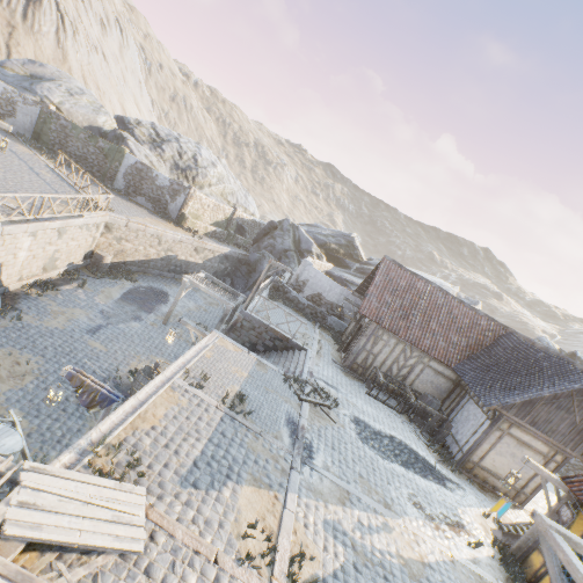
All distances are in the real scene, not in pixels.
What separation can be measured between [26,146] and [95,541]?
30.0 meters

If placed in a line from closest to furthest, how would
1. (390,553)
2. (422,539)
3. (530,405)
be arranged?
(390,553)
(422,539)
(530,405)

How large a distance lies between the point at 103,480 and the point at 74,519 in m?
0.87

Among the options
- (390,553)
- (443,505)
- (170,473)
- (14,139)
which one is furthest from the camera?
(14,139)

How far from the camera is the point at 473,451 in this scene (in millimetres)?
15401

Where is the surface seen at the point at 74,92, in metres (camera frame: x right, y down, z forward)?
(-19.05, -17.34, 31.80)

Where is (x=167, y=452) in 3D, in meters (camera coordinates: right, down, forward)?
(-2.66, 3.45, 7.53)

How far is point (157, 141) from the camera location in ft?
122

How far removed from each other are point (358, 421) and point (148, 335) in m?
10.9

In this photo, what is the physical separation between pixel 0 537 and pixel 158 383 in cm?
510

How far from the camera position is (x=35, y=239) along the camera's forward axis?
15.1 meters

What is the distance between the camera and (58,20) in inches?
1930

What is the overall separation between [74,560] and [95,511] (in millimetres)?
689

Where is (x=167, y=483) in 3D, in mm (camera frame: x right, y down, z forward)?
(-2418, 3739, 6821)

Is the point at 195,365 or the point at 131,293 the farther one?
the point at 131,293

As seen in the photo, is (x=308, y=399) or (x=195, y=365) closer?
(x=195, y=365)

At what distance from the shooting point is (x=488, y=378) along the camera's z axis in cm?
1678

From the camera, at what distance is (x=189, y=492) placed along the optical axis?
22.8 feet

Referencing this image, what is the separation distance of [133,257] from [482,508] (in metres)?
22.9

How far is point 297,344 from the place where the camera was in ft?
63.0

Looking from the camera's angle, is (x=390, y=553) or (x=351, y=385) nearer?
(x=390, y=553)

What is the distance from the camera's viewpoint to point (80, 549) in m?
4.92

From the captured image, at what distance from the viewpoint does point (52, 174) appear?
2287 centimetres
